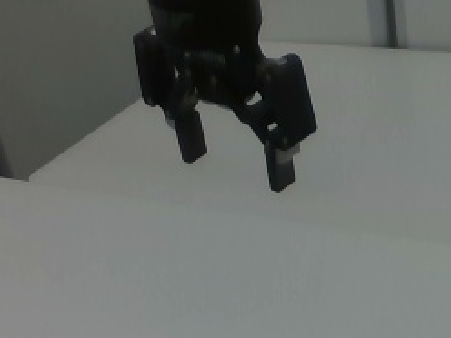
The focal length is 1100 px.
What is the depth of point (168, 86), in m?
0.849
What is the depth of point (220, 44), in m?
0.742
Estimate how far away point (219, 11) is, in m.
0.730
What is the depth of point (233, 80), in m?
0.770
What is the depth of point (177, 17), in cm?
73.1
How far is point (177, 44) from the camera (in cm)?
74.5
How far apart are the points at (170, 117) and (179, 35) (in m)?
0.105
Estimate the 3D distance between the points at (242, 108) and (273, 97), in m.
0.030
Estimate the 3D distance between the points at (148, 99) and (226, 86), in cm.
10.0
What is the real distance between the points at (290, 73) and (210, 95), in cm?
7.5
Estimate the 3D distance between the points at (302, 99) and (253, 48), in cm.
4.8
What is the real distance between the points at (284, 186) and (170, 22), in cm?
14.3
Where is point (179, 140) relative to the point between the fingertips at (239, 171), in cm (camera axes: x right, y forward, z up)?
-4.7, 0.7, 2.4
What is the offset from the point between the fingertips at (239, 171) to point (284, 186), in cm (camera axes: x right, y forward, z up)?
3.7, -3.6, -1.4
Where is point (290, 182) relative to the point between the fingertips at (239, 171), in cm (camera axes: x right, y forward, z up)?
4.1, -3.4, -1.2
